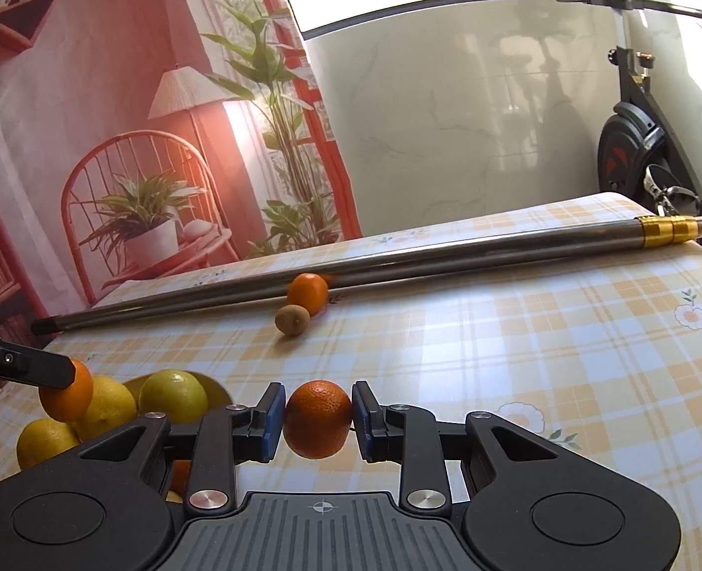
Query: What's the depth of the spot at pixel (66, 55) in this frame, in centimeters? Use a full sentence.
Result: The range from the camera to the spot at pixel (66, 55) is 54.0 centimeters.
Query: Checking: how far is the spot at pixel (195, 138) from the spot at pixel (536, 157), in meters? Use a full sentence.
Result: Taking depth into account, the spot at pixel (195, 138) and the spot at pixel (536, 157) are 1.169 meters apart.
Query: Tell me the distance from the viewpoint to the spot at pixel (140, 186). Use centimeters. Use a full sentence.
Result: In this image, the depth of the spot at pixel (140, 186) is roughly 75.6 centimeters.
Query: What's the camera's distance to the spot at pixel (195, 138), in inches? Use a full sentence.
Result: Looking through the camera, the spot at pixel (195, 138) is about 33.1 inches away.
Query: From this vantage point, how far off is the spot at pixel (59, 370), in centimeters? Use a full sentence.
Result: Along the camera's viewing axis, the spot at pixel (59, 370) is 15.2 centimeters out.
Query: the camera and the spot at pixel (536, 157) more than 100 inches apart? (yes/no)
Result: no
